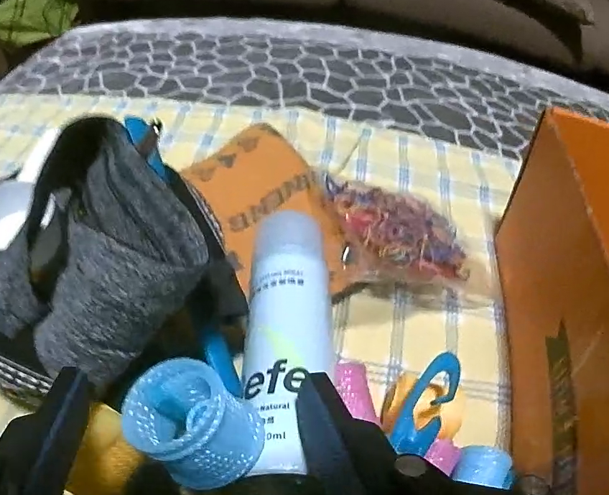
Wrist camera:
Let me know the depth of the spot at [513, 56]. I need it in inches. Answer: Its depth is about 31.7 in.
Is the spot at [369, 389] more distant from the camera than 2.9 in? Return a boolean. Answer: True
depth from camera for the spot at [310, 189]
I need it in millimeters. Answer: About 234 mm from the camera.
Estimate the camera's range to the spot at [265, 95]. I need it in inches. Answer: It's 13.6 in away.
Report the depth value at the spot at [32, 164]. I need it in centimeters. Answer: The depth is 18.8 cm.
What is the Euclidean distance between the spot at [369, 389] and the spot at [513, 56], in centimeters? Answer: Straight line: 88.7 cm.
